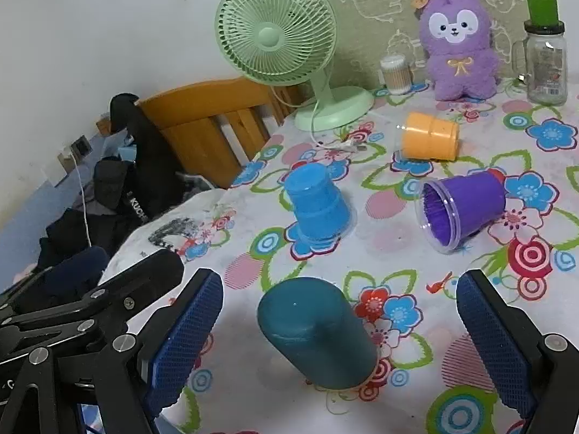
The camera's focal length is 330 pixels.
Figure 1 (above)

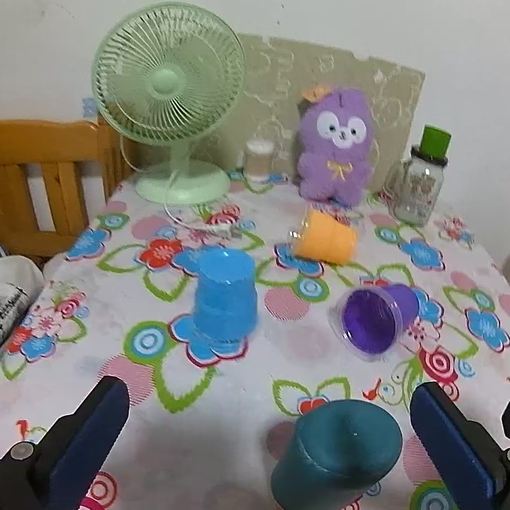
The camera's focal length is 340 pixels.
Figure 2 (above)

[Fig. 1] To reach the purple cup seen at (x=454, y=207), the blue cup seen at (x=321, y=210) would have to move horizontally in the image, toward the right.
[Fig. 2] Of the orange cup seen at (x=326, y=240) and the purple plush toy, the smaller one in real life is the orange cup.
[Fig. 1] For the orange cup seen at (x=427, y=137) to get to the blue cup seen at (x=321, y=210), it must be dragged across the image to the left.
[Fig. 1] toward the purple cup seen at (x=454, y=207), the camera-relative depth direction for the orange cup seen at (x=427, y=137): closer
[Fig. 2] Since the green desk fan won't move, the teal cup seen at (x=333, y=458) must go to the left in the image to meet it.
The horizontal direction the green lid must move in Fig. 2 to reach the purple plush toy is left.
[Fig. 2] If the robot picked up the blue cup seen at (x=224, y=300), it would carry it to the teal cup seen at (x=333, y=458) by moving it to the right in the frame.
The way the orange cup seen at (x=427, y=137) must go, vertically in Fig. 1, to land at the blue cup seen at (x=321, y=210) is down.
